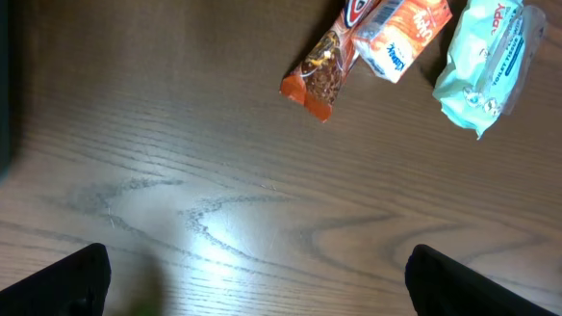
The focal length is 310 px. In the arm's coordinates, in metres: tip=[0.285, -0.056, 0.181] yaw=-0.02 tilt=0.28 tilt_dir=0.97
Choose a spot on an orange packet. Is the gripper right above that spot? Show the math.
Orange packet: pixel (313, 84)
Spot straight below the gripper: (221, 142)
Offset right in the picture ≈ 0.073 m
Offset up in the picture ≈ 0.051 m
Picture right, in the arm's axes = (cos(yaw), sin(yaw)) = (cos(-0.02), sin(-0.02)) = (1.000, -0.020)
Picture up, in the arm's axes = (-sin(yaw), cos(yaw)) = (0.020, 1.000)
Move = offset right × picture right + offset up × picture up = 0.073 × (1.000, -0.020) + 0.051 × (0.020, 1.000) = (0.074, 0.050) m
Goal = tip + move = (0.285, -0.056) + (0.074, 0.050) = (0.359, -0.006) m
Distance to move = √(0.074² + 0.050²) = 0.089 m
Lined up (within 0.02 m)? 0.089 ≥ 0.02, so no
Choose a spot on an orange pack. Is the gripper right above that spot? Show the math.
Orange pack: pixel (402, 25)
Spot straight below the gripper: (221, 142)
Offset right in the picture ≈ 0.135 m
Offset up in the picture ≈ 0.096 m
Picture right, in the arm's axes = (cos(yaw), sin(yaw)) = (cos(-0.02), sin(-0.02)) = (1.000, -0.020)
Picture up, in the arm's axes = (-sin(yaw), cos(yaw)) = (0.020, 1.000)
Move = offset right × picture right + offset up × picture up = 0.135 × (1.000, -0.020) + 0.096 × (0.020, 1.000) = (0.137, 0.093) m
Goal = tip + move = (0.285, -0.056) + (0.137, 0.093) = (0.422, 0.037) m
Distance to move = √(0.137² + 0.093²) = 0.166 m
Lined up (within 0.02 m)? 0.166 ≥ 0.02, so no
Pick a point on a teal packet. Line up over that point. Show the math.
Teal packet: pixel (500, 28)
Spot straight below the gripper: (221, 142)
Offset right in the picture ≈ 0.226 m
Offset up in the picture ≈ 0.098 m
Picture right, in the arm's axes = (cos(yaw), sin(yaw)) = (cos(-0.02), sin(-0.02)) = (1.000, -0.020)
Picture up, in the arm's axes = (-sin(yaw), cos(yaw)) = (0.020, 1.000)
Move = offset right × picture right + offset up × picture up = 0.226 × (1.000, -0.020) + 0.098 × (0.020, 1.000) = (0.228, 0.093) m
Goal = tip + move = (0.285, -0.056) + (0.228, 0.093) = (0.513, 0.037) m
Distance to move = √(0.228² + 0.093²) = 0.246 m
Lined up before the move (within 0.02 m)? 0.246 ≥ 0.02, so no
